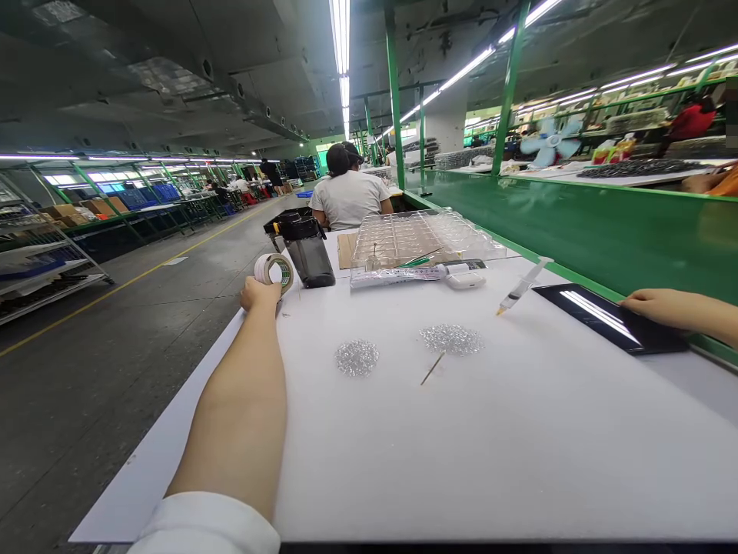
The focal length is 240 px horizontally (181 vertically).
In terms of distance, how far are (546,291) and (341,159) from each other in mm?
1281

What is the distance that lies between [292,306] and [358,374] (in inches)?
8.35

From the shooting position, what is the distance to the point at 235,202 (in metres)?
6.80

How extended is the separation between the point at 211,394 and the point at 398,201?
1858 millimetres

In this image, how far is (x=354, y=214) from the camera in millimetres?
1333

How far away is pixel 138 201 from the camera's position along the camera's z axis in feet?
17.24

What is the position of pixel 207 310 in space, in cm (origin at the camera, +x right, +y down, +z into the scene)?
(-131.5, 36.6, 185.0)

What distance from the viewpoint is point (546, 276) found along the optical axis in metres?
0.45

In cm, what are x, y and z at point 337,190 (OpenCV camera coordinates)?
(-17.2, -60.9, 128.6)

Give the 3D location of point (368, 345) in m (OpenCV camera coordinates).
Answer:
(-0.001, 0.117, 0.313)

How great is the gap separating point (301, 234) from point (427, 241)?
1.139 feet

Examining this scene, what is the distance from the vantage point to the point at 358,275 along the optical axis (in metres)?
0.45

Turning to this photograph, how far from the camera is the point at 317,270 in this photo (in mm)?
497

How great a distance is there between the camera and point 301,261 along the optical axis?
479 millimetres

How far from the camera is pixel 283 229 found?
430mm

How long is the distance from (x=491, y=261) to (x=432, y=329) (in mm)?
304

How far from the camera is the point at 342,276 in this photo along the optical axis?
556mm

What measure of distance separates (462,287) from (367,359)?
8.95 inches
